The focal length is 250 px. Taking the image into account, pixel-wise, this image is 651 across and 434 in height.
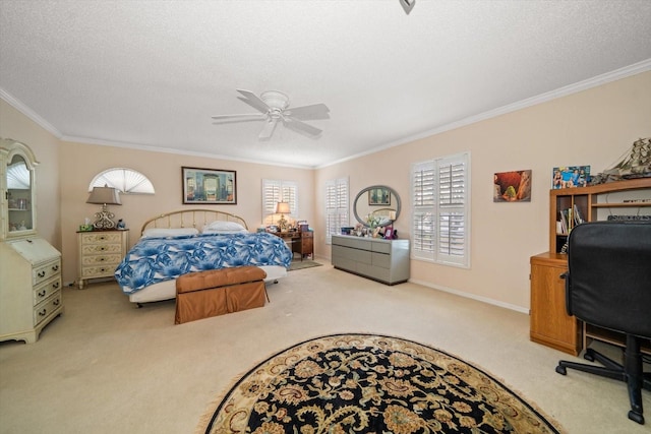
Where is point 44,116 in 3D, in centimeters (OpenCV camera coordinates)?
(-409, -146, 357)

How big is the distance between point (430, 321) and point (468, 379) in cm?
103

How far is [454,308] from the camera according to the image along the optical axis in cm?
332

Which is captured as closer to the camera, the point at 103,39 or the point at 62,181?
the point at 103,39

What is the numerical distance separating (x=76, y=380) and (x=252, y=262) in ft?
7.44

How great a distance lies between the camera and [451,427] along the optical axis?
58.7 inches

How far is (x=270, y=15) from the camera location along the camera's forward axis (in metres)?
1.74

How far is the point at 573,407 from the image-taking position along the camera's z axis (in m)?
1.64

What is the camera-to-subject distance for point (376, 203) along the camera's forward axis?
5.23 metres

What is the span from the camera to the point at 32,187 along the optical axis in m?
2.97

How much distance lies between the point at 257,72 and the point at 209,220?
421 centimetres

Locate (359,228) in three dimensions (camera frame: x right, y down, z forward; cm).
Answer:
(75, 25, 543)

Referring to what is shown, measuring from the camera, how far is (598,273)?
1.61 m

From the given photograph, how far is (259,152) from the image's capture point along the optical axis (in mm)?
5660

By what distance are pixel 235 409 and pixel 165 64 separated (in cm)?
296

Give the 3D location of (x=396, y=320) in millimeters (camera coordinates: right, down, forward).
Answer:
(853, 1252, 2963)

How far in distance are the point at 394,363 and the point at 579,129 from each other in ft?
10.6

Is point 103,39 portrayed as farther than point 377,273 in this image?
No

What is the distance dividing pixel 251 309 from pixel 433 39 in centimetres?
359

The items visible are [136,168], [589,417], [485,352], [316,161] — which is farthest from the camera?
[316,161]

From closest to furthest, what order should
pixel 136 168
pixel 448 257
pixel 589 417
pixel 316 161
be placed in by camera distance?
pixel 589 417 → pixel 448 257 → pixel 136 168 → pixel 316 161

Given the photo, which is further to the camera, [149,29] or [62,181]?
[62,181]

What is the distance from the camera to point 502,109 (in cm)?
328
